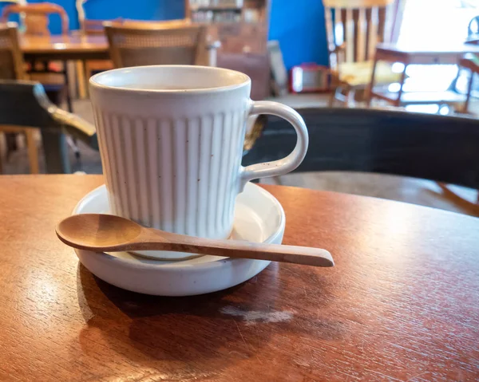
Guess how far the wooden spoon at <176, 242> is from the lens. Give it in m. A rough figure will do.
0.32 meters
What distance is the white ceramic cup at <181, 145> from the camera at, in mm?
320 millimeters
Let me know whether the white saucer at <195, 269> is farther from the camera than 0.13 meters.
Yes
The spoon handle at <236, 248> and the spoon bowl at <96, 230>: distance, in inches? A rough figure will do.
3 inches
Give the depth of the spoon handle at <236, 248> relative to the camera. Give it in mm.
322 millimeters
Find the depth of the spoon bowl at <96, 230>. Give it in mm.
336 millimeters
